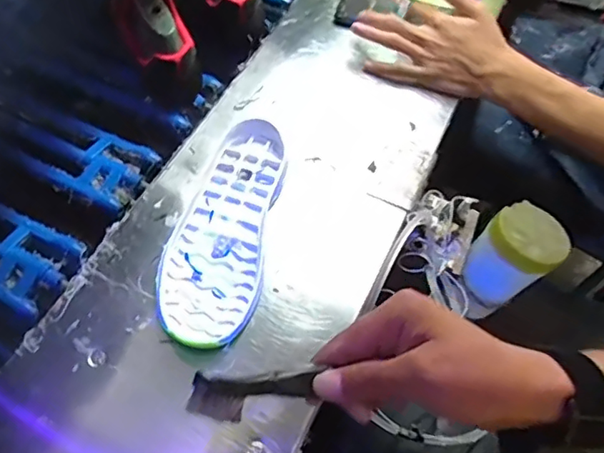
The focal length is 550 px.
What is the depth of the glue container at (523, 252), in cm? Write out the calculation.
Edge pixels: (466, 315), (571, 242)
Physical span ≈ 13.7 cm
Span in pixels = √((571 − 466)² + (315 − 242)²) = 128 px
Depth = focal length × physical span ÷ span in pixels = 550 × 13.7 ÷ 128 = 58.9 cm
